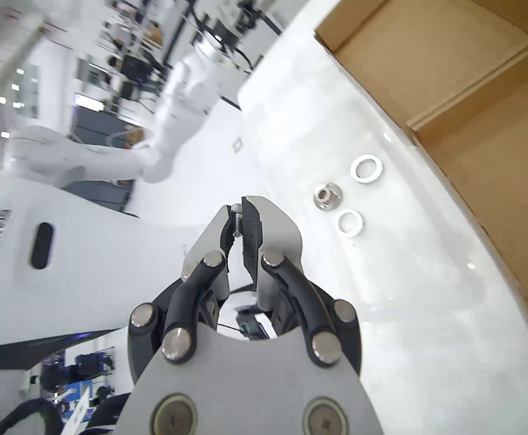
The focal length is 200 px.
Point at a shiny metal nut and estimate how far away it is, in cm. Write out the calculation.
Location: (327, 195)
Edges: (313, 196), (342, 196)
Size in pixels = 342 − 313 = 29 px
Actual size ≈ 5.4 cm
Distance = focal length × actual size ÷ size in pixels = 200 × 5.4 ÷ 29 = 37.2 cm
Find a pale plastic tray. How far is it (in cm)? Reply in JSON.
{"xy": [412, 288], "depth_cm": 26.9}
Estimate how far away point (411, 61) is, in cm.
30.3
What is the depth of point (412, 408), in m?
0.239
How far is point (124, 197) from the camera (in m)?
3.780
